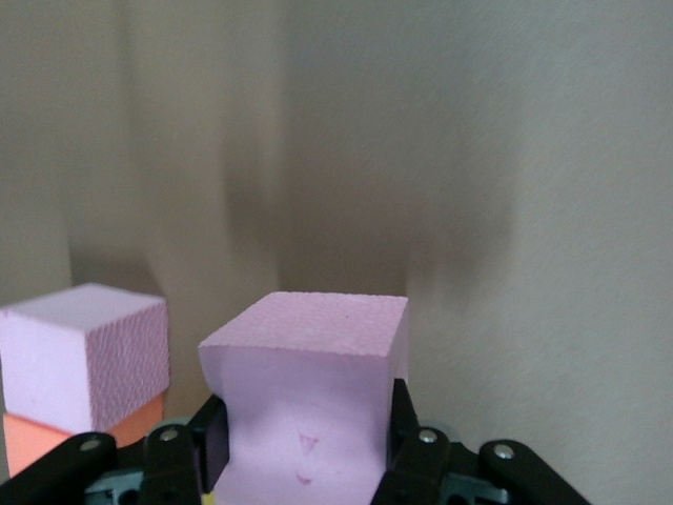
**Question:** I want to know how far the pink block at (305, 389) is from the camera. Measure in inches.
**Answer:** 4.7

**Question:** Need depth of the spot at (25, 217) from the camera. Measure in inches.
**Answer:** 10.8

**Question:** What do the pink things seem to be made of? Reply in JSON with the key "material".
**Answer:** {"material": "foam"}

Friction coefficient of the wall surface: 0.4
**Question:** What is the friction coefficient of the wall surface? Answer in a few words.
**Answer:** 0.4

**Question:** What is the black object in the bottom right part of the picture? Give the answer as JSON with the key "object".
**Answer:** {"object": "gripper finger"}

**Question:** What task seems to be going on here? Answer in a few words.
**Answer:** Gripping and stacking blocks

